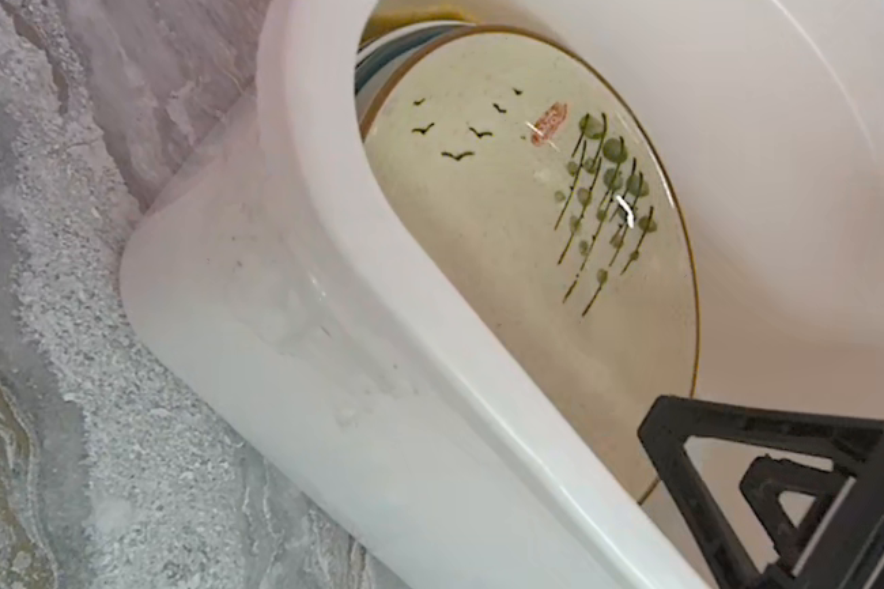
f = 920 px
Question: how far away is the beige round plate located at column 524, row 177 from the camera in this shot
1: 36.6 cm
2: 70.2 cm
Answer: 1

